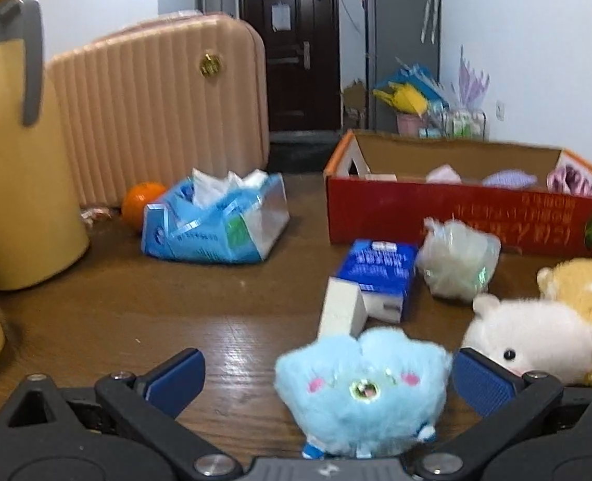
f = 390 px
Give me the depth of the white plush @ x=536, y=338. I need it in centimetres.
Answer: Looks like 17.4 centimetres.
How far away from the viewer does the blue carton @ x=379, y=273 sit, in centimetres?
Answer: About 27.4 centimetres from the camera.
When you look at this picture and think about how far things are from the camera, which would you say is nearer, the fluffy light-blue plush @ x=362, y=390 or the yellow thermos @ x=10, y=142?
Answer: The fluffy light-blue plush is closer to the camera.
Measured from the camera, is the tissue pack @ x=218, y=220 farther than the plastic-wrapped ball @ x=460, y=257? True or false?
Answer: True
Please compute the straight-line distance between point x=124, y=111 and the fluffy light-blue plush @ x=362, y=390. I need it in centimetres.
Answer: That's roughly 42.7 centimetres.
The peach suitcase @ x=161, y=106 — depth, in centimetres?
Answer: Roughly 42.7 centimetres from the viewpoint.
